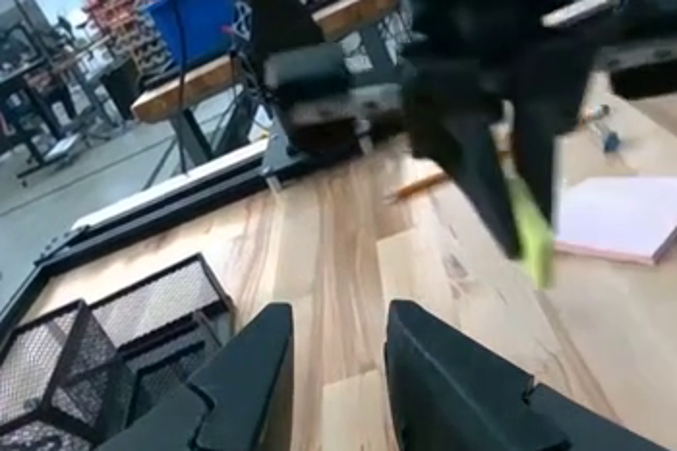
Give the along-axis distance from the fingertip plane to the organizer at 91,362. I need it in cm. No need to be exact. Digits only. 22
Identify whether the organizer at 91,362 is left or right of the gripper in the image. left
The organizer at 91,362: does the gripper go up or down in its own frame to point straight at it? down
